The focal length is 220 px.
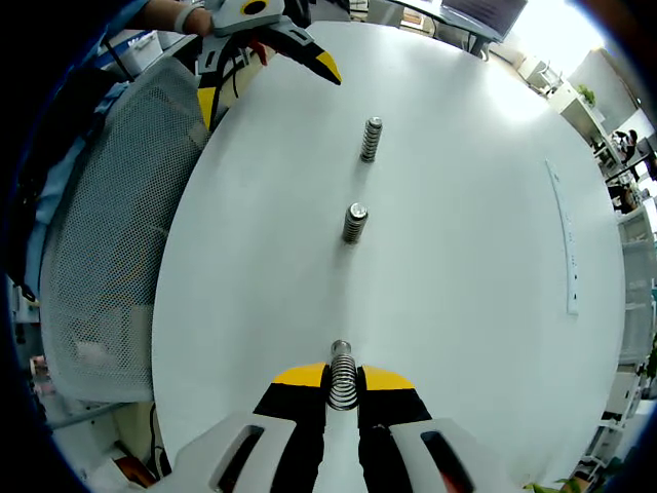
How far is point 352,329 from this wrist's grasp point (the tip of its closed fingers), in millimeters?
60

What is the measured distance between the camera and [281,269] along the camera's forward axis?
194 millimetres

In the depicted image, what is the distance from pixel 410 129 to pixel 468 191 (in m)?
0.108

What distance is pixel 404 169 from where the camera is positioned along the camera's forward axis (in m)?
0.219

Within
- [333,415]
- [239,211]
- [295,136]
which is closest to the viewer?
[333,415]

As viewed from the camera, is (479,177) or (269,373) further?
(479,177)

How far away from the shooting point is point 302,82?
0.251 metres

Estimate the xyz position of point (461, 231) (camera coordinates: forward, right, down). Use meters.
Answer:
(0.207, 0.134, -0.031)

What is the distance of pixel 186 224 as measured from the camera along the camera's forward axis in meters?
0.200

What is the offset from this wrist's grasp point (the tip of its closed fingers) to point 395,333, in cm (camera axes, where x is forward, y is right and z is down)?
(5.9, 4.9, 0.4)

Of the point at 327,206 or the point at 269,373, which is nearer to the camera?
the point at 269,373

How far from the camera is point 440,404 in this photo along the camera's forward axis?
170 millimetres

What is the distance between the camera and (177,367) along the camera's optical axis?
0.552 ft

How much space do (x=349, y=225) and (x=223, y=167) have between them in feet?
0.572

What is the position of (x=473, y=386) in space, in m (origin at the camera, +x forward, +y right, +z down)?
(0.173, 0.148, 0.137)

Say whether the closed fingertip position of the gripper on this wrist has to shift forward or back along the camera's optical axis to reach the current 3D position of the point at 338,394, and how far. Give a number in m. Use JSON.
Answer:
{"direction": "back", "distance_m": 0.038}

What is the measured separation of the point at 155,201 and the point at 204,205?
9.1cm

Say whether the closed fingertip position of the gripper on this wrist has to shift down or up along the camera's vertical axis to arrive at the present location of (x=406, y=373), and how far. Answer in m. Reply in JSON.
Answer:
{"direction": "down", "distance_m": 0.044}

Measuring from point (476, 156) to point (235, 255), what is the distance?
1.065 feet

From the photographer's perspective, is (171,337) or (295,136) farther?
(295,136)

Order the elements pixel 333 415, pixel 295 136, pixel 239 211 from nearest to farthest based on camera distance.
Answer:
pixel 333 415
pixel 239 211
pixel 295 136

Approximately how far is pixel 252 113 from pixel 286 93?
61 mm

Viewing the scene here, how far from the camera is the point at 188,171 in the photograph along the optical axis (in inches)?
9.34

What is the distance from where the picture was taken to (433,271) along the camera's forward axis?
197mm

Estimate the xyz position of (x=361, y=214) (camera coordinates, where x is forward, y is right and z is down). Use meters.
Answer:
(0.148, 0.017, -0.032)

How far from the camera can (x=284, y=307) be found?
187mm

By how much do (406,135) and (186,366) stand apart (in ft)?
1.213
